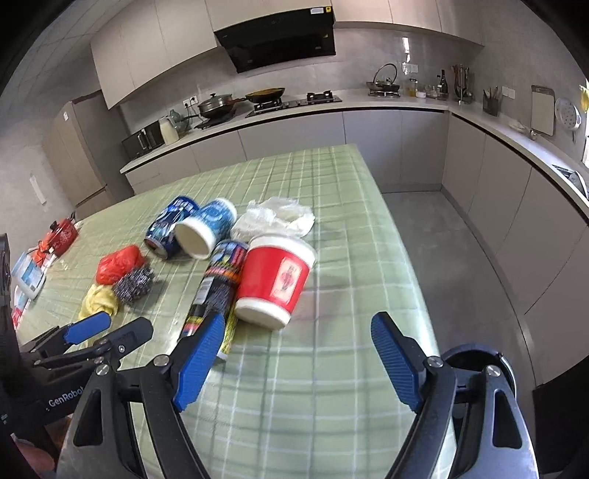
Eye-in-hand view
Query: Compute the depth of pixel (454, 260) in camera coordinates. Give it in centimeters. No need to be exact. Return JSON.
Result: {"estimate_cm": 119}
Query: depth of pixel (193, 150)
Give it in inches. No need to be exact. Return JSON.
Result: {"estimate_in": 61}
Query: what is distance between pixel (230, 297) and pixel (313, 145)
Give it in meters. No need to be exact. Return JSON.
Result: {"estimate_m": 1.56}
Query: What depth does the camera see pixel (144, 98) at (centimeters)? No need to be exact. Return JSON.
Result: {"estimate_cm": 155}
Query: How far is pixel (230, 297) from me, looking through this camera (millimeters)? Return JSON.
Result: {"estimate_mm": 214}
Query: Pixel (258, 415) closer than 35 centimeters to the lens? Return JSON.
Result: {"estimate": true}
